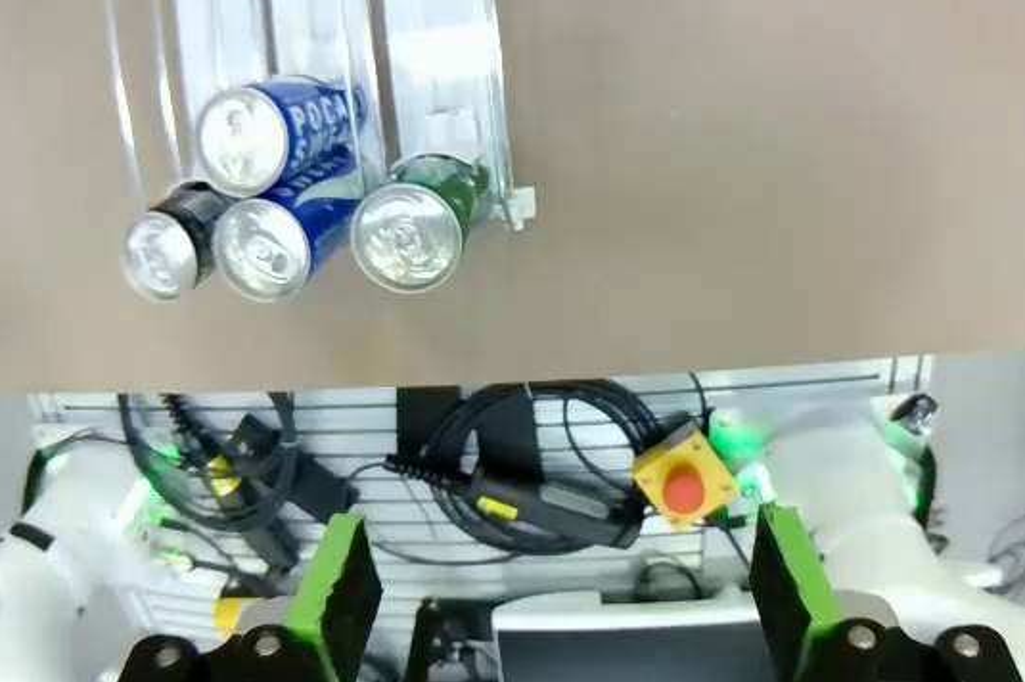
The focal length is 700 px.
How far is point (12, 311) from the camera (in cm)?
47.7
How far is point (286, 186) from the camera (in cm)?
32.3
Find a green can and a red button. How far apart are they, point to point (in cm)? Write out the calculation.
Green can: at (414, 223), depth: about 30.6 cm
Red button: at (683, 485), depth: about 59.0 cm
Offset across the image: about 25.2 cm
Depth offset = 59.0 - 30.6 = 28.4 cm
Straight-line distance = sqrt(offset across the image^2 + depth offset^2) = sqrt(25.2^2 + 28.4^2) = 38.0 cm
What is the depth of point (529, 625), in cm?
70.1
